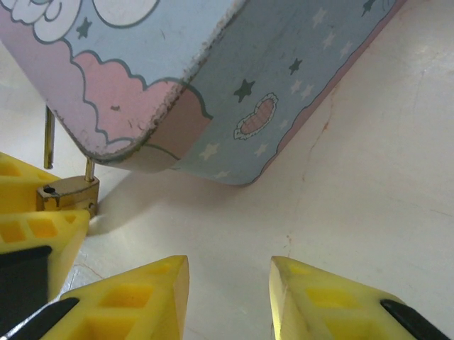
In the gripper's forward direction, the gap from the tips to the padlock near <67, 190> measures 5.0cm.
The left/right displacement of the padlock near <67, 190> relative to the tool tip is 8.1cm to the left.
